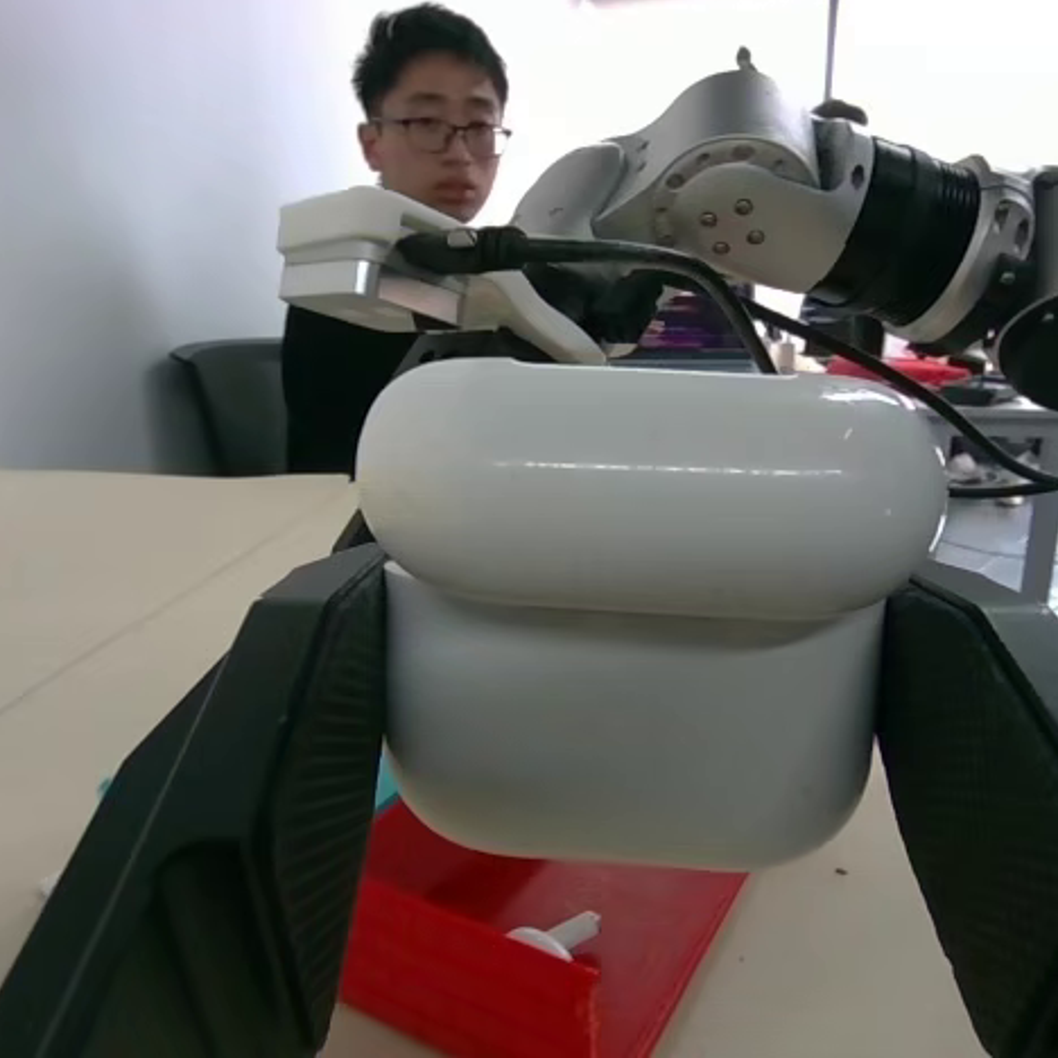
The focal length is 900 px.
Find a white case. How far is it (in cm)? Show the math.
Location: (645, 629)
Endpoints: (388, 597), (879, 632)
Span in pixels = √((879 − 388)² + (632 − 597)²) = 492 px
Real span ≈ 4.8 cm
Distance from the camera = focal length × real span ÷ span in pixels = 900 × 4.8 ÷ 492 = 8.8 cm
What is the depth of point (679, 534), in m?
0.08
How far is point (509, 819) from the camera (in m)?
0.09
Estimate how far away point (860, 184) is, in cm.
27.5
